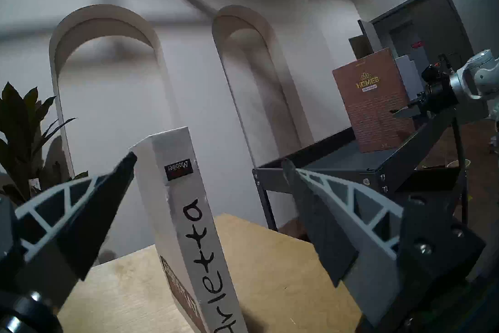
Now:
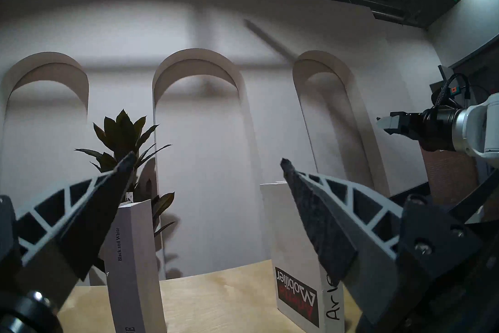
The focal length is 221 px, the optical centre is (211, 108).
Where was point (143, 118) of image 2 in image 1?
[35, 90]
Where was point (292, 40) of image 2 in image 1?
out of view
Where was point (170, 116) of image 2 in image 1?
[76, 85]
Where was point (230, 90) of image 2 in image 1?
[146, 52]
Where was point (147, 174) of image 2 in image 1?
[55, 156]
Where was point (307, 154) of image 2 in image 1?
[232, 113]
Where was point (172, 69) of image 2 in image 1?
[75, 31]
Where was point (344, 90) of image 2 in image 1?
[266, 46]
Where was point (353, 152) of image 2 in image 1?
[276, 107]
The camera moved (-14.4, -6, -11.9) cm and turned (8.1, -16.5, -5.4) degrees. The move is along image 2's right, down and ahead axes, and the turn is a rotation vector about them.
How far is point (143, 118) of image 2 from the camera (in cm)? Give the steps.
Match in image 1: (35, 90)
Lens distortion: too large to triangulate
Depth ≈ 135.7 cm
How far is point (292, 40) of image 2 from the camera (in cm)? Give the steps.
Match in image 1: out of view, so can't triangulate
Depth ≈ 224.9 cm
